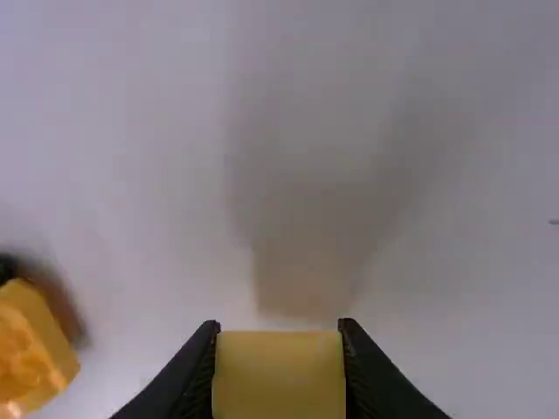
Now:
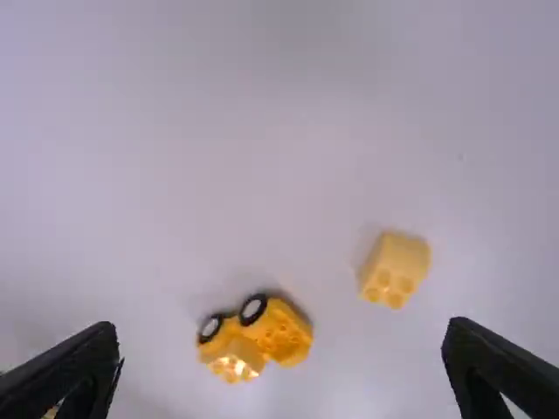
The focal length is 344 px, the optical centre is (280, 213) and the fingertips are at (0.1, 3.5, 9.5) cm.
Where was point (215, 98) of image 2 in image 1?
out of view
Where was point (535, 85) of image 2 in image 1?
out of view
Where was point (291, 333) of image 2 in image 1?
[28, 363]
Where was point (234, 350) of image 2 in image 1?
out of view
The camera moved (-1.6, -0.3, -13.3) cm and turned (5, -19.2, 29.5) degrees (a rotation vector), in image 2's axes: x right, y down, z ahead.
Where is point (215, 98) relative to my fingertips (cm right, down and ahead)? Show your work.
In image 1: out of view, so can't triangulate
Depth ~ 19.4 cm
Right of the camera = (x - centre x) * depth / focal length = (215 - 280) * 19.4 / 344 = -3.7 cm
Down from the camera = (y - centre y) * depth / focal length = (98 - 213) * 19.4 / 344 = -6.5 cm
From the fingertips = (right, down, depth) - fingertips = (-3.7, -6.5, 19.4) - (0.1, 3.5, 9.5) = (-3.8, -10.0, 9.9) cm
Between the fingers? no
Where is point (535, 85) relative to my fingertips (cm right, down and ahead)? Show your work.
In image 1: out of view, so can't triangulate
Depth ~ 17.0 cm
Right of the camera ~ 12.8 cm
Down from the camera ~ -6.4 cm
From the fingertips = (right, down, depth) - fingertips = (12.8, -6.4, 17.0) - (0.1, 3.5, 9.5) = (12.7, -9.9, 7.5) cm
Between the fingers? no
